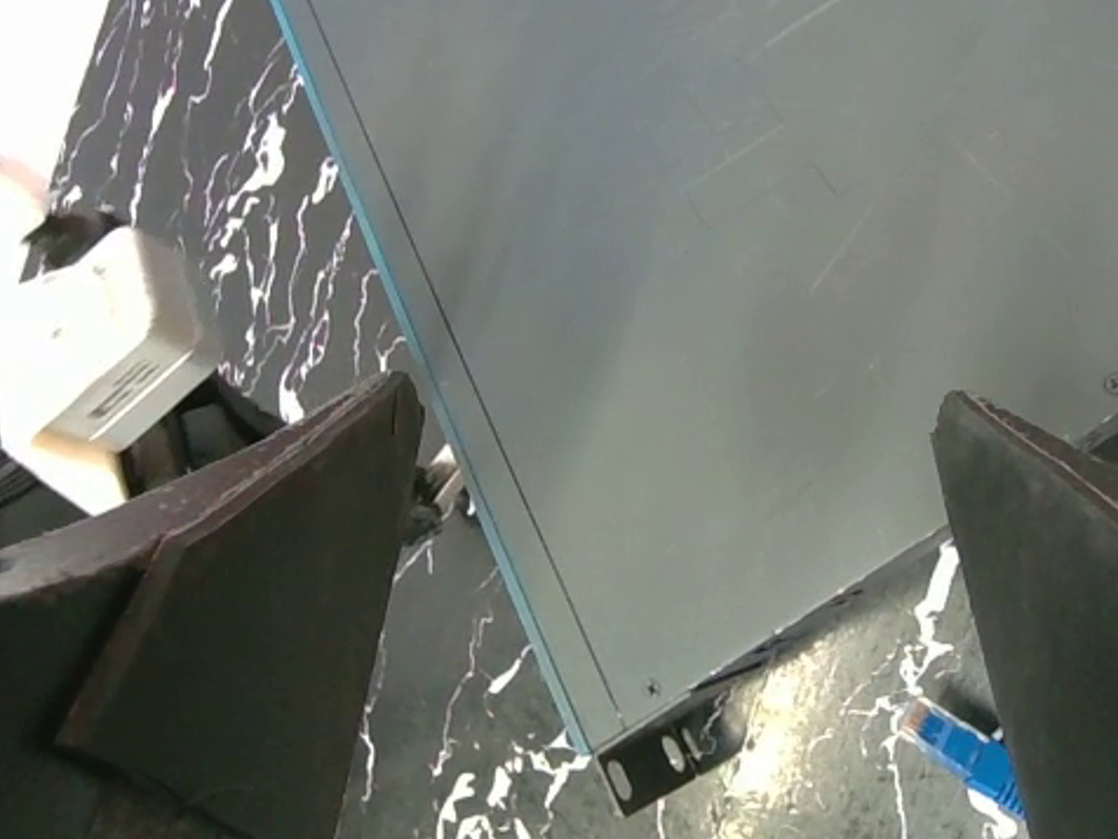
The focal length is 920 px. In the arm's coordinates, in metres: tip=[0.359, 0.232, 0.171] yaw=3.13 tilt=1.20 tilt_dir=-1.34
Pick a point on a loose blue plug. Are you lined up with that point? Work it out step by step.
Loose blue plug: at (964, 750)
Spot straight below the gripper: (897, 461)
Gap right in the image: about 0.003 m
Gap up in the image: about -0.075 m
Image right, in the arm's axes = (cos(yaw), sin(yaw)) = (cos(3.13), sin(3.13)) = (-1.000, 0.012)
Image up, in the arm's axes = (-sin(yaw), cos(yaw)) = (-0.012, -1.000)
Move = gap right * image right + gap up * image up = 0.003 * (-1.000, 0.012) + (-0.075) * (-0.012, -1.000) = (-0.002, 0.075) m
Target = tip + move = (0.359, 0.232) + (-0.002, 0.075) = (0.357, 0.307) m
Length of the move = sqrt((-0.002)^2 + 0.075^2) = 0.075 m
Lined up (within 0.02 m)? 0.075 >= 0.02, so no
